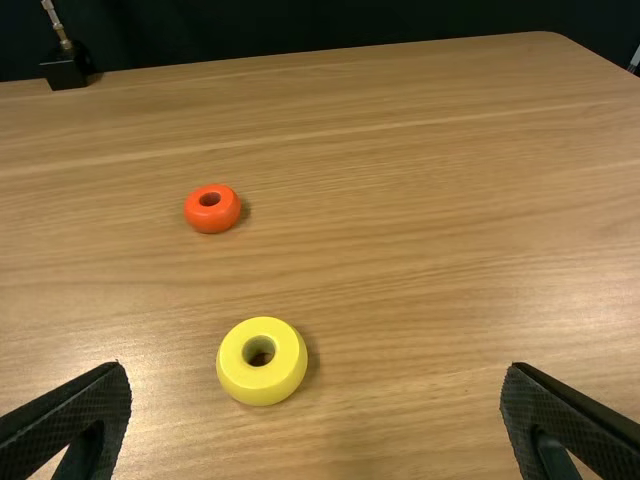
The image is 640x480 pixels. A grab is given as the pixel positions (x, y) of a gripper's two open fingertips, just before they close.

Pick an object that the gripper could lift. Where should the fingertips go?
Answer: [[173, 226], [254, 204]]

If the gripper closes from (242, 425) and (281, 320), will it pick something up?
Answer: Yes

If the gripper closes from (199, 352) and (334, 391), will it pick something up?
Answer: Yes

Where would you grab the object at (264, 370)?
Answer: [[202, 389], [323, 349]]

